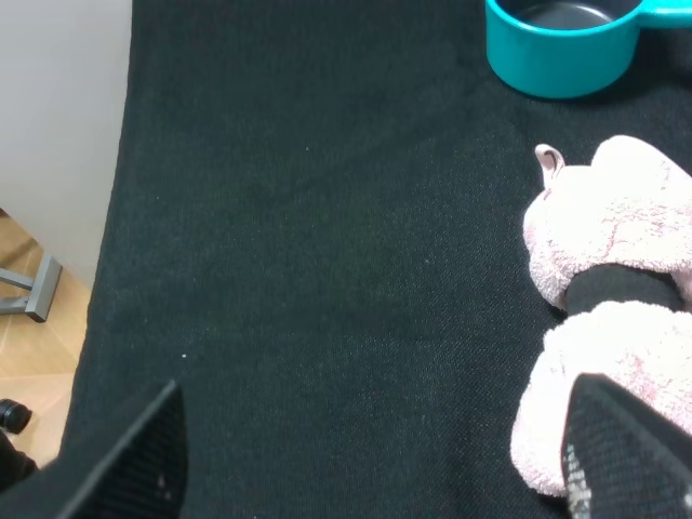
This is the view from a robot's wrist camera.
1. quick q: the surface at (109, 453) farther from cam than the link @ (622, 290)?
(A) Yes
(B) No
(B)
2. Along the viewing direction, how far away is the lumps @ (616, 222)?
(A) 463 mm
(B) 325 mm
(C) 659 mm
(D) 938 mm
(B)
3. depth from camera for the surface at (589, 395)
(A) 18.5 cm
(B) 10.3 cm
(B)
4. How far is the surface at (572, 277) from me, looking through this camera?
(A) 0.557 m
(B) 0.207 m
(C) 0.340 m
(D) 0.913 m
(C)
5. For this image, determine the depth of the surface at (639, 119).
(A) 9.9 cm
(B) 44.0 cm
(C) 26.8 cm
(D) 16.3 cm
(B)
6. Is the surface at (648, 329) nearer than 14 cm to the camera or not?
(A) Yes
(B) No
(B)
